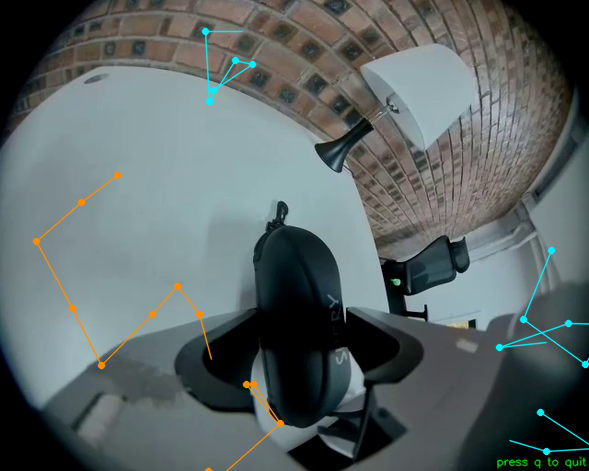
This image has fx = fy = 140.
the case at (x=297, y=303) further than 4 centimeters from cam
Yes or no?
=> Yes.
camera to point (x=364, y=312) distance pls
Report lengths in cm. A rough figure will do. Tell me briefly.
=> The z-distance from the camera to point (x=364, y=312) is 9 centimeters.
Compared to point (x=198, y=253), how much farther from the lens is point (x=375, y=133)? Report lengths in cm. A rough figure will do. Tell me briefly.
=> Relative to the camera, point (x=375, y=133) is deeper than point (x=198, y=253) by 24 centimeters.
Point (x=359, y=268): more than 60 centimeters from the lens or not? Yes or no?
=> No.
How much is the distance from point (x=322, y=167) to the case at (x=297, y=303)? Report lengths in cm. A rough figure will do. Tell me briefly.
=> Point (x=322, y=167) and the case at (x=297, y=303) are 29 centimeters apart.
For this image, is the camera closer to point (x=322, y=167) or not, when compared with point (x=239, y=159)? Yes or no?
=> No.
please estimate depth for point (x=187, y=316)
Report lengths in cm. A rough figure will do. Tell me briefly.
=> The camera sees point (x=187, y=316) at a depth of 8 centimeters.
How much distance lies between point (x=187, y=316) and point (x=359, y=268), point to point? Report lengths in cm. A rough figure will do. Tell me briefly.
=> In the real scene, point (x=187, y=316) and point (x=359, y=268) are separated by 25 centimeters, point to point.
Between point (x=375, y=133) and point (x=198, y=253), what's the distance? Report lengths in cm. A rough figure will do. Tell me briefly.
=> Straight-line distance, point (x=375, y=133) to point (x=198, y=253): 53 centimeters.
